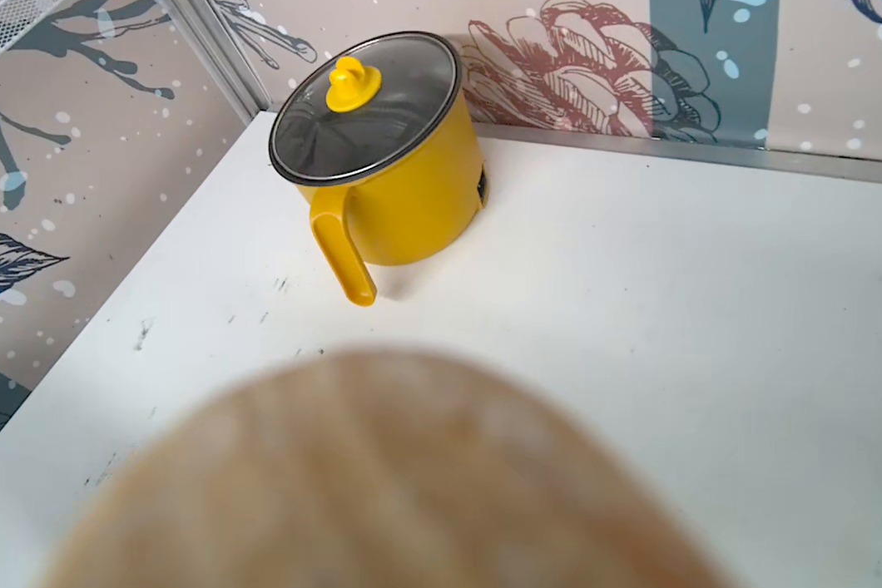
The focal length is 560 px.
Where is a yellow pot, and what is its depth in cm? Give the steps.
Position in the image: (372, 134)
Edge pixels: (336, 59), (442, 247)
Span in pixels = √((442 - 336)² + (247 - 59)²) = 216 px
Actual span ≈ 17.0 cm
Depth = focal length × actual span / span in pixels = 560 × 17.0 / 216 = 44.1 cm
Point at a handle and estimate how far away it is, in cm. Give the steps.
Position in the image: (328, 224)
Edge pixels: (326, 187), (355, 303)
Span in pixels = √((355 - 326)² + (303 - 187)²) = 120 px
Actual span ≈ 9.6 cm
Depth = focal length × actual span / span in pixels = 560 × 9.6 / 120 = 44.8 cm
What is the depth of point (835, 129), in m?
0.420
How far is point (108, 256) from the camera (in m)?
0.729
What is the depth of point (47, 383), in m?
0.621
